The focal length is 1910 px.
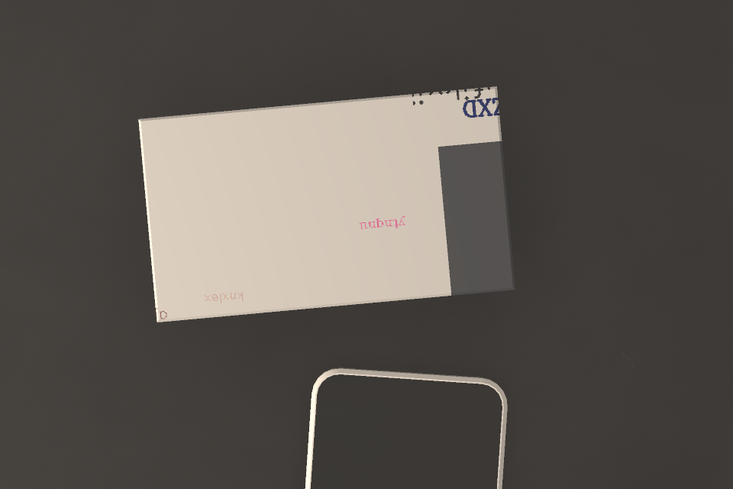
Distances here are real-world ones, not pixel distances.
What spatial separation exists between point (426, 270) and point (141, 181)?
13.4cm

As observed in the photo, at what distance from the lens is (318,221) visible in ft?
2.077

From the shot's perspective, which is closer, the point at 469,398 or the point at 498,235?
the point at 498,235

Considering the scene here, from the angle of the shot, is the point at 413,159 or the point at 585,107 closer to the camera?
the point at 413,159

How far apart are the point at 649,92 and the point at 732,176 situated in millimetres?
44

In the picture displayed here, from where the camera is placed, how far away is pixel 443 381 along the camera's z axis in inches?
27.70

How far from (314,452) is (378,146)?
13.2 centimetres

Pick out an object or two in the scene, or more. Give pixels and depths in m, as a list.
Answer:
- box [327,204]: 0.633 m

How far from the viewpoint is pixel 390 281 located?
0.633 meters

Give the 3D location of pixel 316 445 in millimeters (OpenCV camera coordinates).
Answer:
(-18, 74, 704)

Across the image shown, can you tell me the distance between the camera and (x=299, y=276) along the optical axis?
0.633 metres

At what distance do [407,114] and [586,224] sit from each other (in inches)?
4.34

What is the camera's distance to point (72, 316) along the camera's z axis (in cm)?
71.2

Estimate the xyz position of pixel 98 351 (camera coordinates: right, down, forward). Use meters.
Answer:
(-0.100, 0.040, 0.712)

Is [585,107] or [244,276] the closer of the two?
[244,276]

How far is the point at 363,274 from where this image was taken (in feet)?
2.077

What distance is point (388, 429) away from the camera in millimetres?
704

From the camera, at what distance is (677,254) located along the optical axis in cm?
71.2
